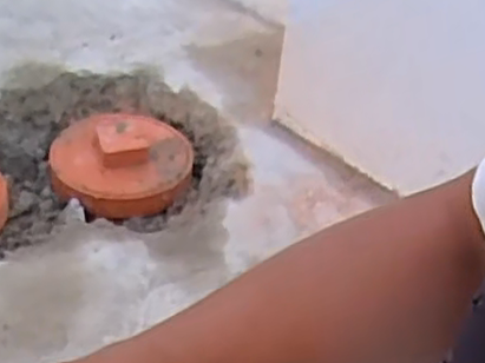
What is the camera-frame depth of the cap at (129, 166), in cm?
101.3
